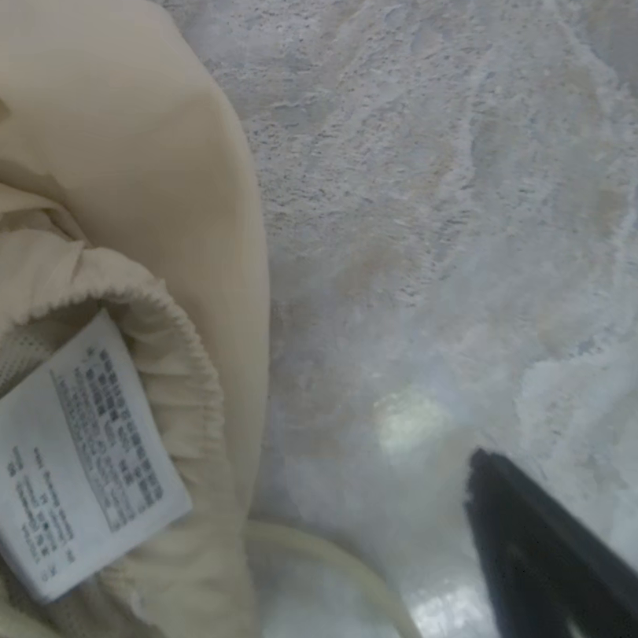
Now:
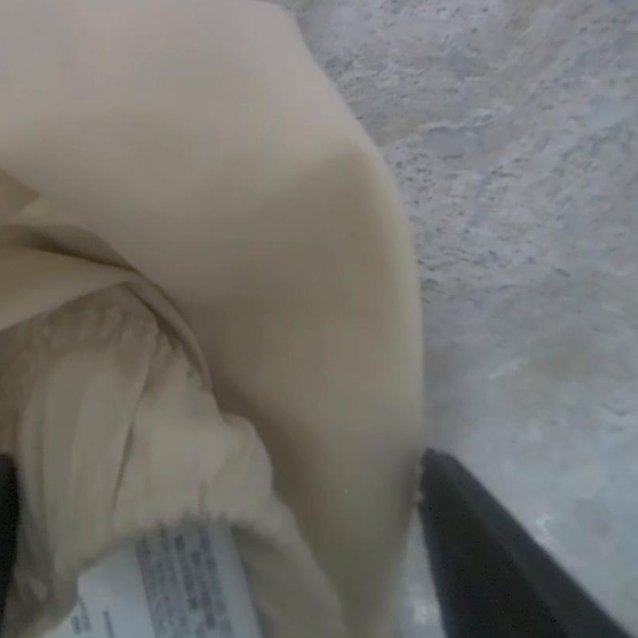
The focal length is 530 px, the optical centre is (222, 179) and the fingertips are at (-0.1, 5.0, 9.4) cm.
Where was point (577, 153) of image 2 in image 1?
[372, 119]
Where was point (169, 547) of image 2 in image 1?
[82, 380]
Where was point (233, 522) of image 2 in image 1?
[132, 306]
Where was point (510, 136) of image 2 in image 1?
[328, 109]
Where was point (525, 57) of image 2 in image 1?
[334, 57]
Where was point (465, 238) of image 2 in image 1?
[303, 181]
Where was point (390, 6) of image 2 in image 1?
[245, 24]
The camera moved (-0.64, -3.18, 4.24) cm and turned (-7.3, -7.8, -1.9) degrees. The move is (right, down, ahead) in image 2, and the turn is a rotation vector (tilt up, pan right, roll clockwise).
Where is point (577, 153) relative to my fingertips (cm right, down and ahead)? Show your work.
Match in image 1: (372, 119)
Lens distortion: small
Without the rotation = (372, 119) rotated by (7.3, 7.8, 1.9) degrees = (462, 51)
Parallax in x = 462 - 577 = -115 px
Pixels from centre = 462 - 222 = 240 px
Depth = (focal length * move right - pixels from centre * move ahead) / parallax = (530 * (-0.64) - 240 * 4.24) / (-115) = (-339.2 - 1017.6) / (-115) = -1356.8 / (-115) = 11.8 cm
Right of the camera = (x - centre x) * depth / focal length = (577 - 222) * 11.8 / 530 = 7.9 cm
Down from the camera = (y - centre y) * depth / focal length = (153 - 179) * 11.8 / 530 = -0.6 cm
Offset = (right, down, depth) - fingertips = (7.9, -0.6, 11.8) - (-0.1, 5.0, 9.4) = (8.0, -5.6, 2.4) cm
Would the fingertips close on that exact spot? no
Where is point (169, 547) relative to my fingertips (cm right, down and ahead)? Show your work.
Match in image 1: (82, 380)
Lens distortion: small
Without the rotation = (82, 380) rotated by (7.3, 7.8, 1.9) degrees = (156, 299)
Parallax in y = 299 - 547 = -248 px
Pixels from centre = 299 - 179 = 120 px
Depth = (focal length * move down - pixels from centre * move ahead) / parallax = (530 * (-3.18) - 120 * 4.24) / (-248) = (-1685.4 - 508.8) / (-248) = -2194.2 / (-248) = 8.8 cm
Right of the camera ≈ -0.9 cm
Down from the camera ≈ 5.8 cm
Offset = (right, down, depth) - fingertips = (-0.9, 5.8, 8.8) - (-0.1, 5.0, 9.4) = (-0.8, 0.8, -0.6) cm
Would the fingertips close on that exact spot? yes
